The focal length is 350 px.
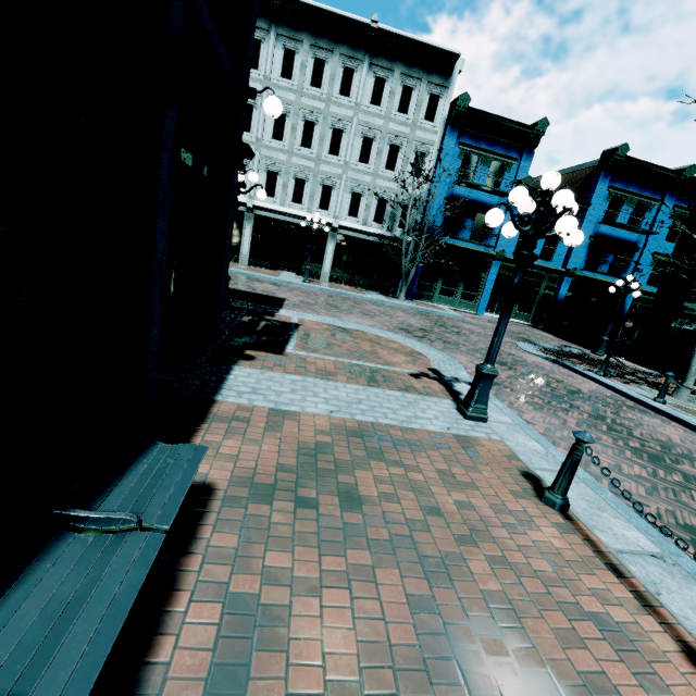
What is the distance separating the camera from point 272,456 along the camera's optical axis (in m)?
3.54

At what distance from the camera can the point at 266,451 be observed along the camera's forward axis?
3.60 m

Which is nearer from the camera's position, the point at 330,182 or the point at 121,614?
the point at 121,614

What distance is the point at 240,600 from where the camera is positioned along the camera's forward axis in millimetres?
2119

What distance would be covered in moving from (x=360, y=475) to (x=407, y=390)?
9.48 feet

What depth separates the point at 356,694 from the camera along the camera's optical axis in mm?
1795

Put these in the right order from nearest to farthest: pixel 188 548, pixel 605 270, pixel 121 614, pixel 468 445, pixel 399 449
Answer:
pixel 121 614, pixel 188 548, pixel 399 449, pixel 468 445, pixel 605 270

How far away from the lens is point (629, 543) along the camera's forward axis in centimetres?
340

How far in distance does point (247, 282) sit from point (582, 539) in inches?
582

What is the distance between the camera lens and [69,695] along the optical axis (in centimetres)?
112

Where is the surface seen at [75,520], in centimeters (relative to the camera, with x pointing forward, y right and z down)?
(176, -138, 87)

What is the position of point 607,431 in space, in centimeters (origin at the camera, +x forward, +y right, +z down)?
(680, 507, 163)

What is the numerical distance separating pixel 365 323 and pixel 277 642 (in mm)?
10578

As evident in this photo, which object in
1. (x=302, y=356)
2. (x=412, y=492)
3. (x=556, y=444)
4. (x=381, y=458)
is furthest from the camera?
(x=302, y=356)

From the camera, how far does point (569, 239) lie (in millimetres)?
4941

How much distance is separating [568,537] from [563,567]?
1.49 feet

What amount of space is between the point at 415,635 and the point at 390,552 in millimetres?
596

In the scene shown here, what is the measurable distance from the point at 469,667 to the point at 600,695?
0.80m

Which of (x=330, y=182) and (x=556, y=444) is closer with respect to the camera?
(x=556, y=444)

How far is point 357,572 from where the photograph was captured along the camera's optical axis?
247 cm

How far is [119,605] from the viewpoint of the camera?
55.4 inches

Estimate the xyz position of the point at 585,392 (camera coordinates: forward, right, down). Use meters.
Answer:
(9.45, 6.45, 1.20)

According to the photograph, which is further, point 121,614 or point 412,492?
point 412,492
